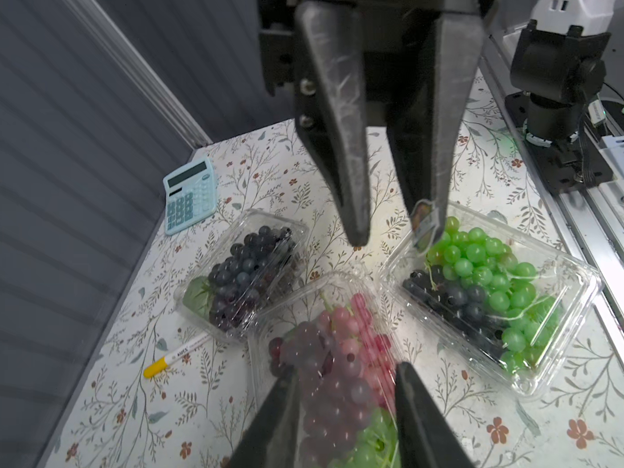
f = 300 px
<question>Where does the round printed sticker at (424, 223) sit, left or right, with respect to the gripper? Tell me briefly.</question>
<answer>Right, I think.</answer>
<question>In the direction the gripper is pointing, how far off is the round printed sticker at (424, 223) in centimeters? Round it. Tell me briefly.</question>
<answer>Approx. 4 cm.</answer>
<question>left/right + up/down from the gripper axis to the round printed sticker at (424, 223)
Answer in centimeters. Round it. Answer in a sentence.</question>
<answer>Move 3 cm to the right and 3 cm up.</answer>
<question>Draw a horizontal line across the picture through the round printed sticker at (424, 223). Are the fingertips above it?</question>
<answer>No.</answer>
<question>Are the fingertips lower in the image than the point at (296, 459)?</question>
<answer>No.</answer>
